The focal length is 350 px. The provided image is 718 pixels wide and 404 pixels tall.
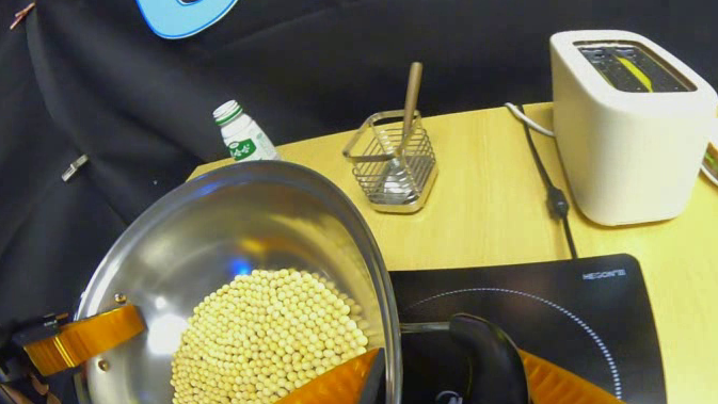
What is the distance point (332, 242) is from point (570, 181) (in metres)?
0.299

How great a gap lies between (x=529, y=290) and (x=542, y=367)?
15.5 centimetres

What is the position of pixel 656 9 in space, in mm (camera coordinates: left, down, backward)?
(-563, -466, -384)

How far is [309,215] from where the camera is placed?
0.197 metres

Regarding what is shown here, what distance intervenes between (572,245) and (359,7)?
603 millimetres

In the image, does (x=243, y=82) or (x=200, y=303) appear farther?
(x=243, y=82)

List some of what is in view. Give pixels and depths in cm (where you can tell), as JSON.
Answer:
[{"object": "white toaster", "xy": [625, 131], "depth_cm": 20.3}, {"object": "wire utensil basket", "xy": [394, 163]}, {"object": "pot", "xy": [236, 312], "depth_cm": 22.1}, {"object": "flat black induction cooktop", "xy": [577, 312], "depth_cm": 20.2}]

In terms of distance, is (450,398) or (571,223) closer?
(450,398)

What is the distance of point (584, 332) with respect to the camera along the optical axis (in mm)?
189

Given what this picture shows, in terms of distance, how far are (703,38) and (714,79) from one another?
13.6cm

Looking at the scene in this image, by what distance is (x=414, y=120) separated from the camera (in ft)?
1.364

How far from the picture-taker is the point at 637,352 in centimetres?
15.6

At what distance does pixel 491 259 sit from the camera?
0.334 m

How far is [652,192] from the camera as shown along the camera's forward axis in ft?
0.759

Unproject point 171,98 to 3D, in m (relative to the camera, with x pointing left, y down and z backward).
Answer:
(0.482, -0.279, -0.723)

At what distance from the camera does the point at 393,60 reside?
25.61 inches

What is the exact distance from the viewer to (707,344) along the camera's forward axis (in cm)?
14.7

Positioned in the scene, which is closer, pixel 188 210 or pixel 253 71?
pixel 188 210
